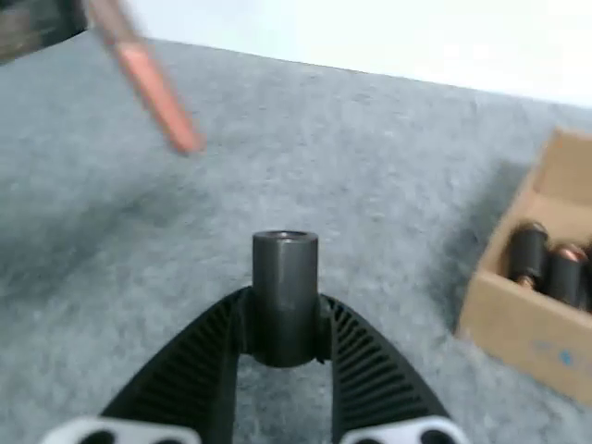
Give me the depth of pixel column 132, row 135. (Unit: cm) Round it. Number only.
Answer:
40
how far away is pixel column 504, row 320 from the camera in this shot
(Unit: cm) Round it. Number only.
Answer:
19
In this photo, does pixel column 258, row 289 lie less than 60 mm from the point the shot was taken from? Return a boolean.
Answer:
False
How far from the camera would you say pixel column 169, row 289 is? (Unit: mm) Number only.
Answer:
253
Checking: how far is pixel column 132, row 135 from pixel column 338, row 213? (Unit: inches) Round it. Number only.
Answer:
9
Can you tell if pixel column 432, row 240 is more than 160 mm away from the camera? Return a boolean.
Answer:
True
